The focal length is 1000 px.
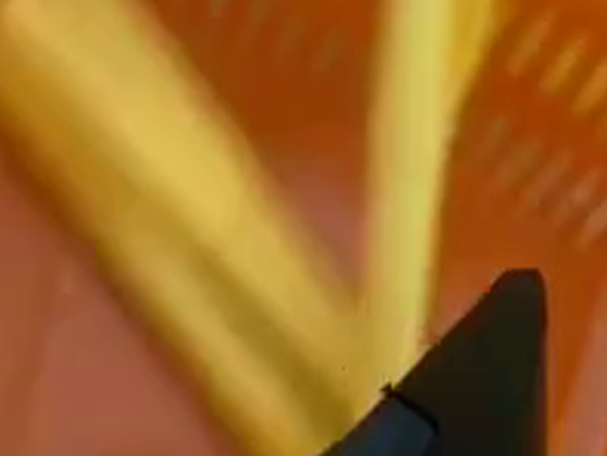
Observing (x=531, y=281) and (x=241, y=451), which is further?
(x=241, y=451)

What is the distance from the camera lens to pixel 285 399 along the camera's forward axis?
0.525 feet

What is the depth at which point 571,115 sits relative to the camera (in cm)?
17.2

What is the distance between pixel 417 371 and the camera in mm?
79

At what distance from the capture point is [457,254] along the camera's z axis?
0.188 meters

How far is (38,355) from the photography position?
0.161 m

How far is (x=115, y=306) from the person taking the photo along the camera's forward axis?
0.549ft

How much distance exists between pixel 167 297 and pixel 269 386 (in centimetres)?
2.1

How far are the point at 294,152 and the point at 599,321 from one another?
0.218 feet

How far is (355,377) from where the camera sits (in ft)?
0.516

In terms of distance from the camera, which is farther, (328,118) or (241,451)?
(328,118)

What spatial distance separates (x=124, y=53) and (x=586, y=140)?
3.18 inches

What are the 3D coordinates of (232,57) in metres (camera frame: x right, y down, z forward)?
(-0.012, -0.031, 0.186)

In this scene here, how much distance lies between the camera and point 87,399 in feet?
0.529

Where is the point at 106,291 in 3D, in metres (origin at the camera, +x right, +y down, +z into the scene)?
(-0.030, 0.010, 0.167)

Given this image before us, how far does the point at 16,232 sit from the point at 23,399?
0.026 meters

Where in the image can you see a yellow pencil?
[432,10]
